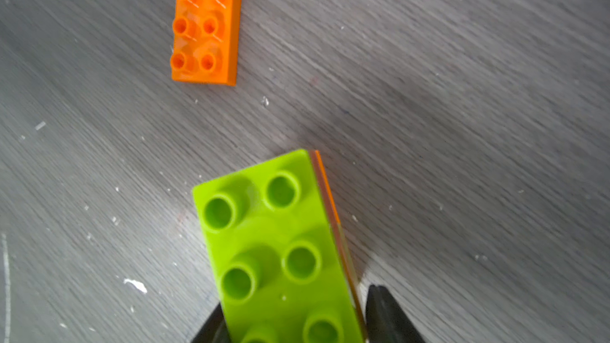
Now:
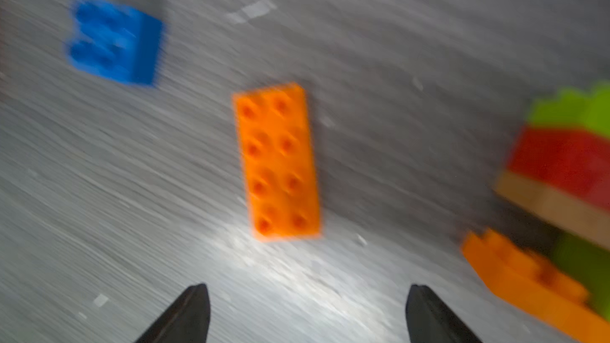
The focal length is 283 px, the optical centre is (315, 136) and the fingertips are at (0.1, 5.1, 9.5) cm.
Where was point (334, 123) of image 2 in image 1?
out of view
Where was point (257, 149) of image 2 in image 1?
out of view
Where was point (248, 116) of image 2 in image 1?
out of view
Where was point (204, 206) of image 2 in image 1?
[140, 51]
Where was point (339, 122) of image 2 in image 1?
out of view
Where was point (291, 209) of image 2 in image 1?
[204, 51]
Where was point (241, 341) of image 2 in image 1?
[147, 181]
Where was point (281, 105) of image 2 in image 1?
out of view
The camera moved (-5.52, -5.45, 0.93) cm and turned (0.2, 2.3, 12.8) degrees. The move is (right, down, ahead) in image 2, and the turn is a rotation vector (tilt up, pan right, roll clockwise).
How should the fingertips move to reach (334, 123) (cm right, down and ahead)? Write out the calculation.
Same point in image 1: out of view, so can't triangulate
Depth by eye ≈ 13.2 cm
Right of the camera = (x - centre x) * depth / focal length = (334 - 315) * 13.2 / 283 = 0.9 cm
Down from the camera = (y - centre y) * depth / focal length = (123 - 136) * 13.2 / 283 = -0.6 cm
From the fingertips = (right, down, depth) - fingertips = (0.9, -0.6, 13.2) - (0.1, 5.1, 9.5) = (0.8, -5.7, 3.7) cm
Would closing now pinch that exact spot? no
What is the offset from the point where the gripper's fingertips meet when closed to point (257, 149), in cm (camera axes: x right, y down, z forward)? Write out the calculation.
Same point in image 1: out of view, so can't triangulate
Depth by eye ≈ 12.6 cm
Right of the camera = (x - centre x) * depth / focal length = (257 - 315) * 12.6 / 283 = -2.6 cm
Down from the camera = (y - centre y) * depth / focal length = (149 - 136) * 12.6 / 283 = 0.6 cm
From the fingertips = (right, down, depth) - fingertips = (-2.6, 0.6, 12.6) - (0.1, 5.1, 9.5) = (-2.7, -4.5, 3.1) cm
Would closing now pinch that exact spot? no
